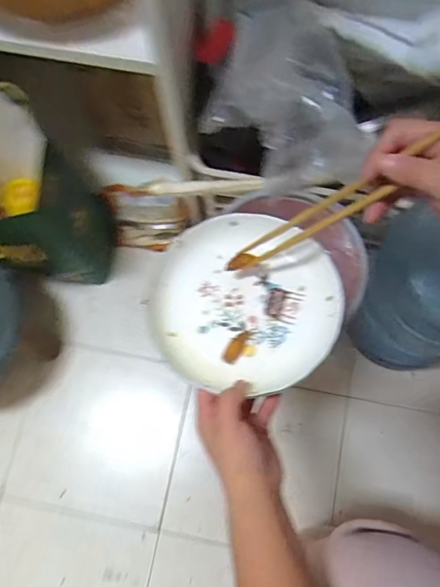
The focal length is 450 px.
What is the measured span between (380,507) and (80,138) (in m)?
0.901

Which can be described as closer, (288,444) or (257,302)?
(257,302)

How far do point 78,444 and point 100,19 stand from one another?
27.29 inches

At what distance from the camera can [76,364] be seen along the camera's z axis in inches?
34.56

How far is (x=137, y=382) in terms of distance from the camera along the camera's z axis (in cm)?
87.1

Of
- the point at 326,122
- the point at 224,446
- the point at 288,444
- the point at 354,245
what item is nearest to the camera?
the point at 224,446

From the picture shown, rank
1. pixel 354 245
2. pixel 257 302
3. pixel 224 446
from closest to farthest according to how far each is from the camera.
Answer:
pixel 224 446, pixel 257 302, pixel 354 245

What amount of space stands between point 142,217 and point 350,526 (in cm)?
64.5

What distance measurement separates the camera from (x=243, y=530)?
1.106 ft

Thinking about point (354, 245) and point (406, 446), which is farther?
point (406, 446)

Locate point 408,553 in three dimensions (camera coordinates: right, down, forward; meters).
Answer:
(0.193, 0.268, 0.440)

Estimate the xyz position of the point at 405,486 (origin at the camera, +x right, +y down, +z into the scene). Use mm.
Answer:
(349, 366, 819)

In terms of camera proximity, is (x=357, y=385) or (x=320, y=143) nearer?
(x=320, y=143)

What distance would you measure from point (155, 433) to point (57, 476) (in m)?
0.198

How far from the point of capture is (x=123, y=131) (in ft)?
2.826

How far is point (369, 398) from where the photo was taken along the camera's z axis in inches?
33.48

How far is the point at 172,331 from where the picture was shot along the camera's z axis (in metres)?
0.448

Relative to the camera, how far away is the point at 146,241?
0.926 m

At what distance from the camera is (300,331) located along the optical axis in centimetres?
44.5

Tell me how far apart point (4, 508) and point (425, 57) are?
3.225 ft

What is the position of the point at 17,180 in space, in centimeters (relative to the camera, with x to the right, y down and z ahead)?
(-36.7, -20.2, 84.0)

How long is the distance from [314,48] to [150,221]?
412 mm

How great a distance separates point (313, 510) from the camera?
2.552ft
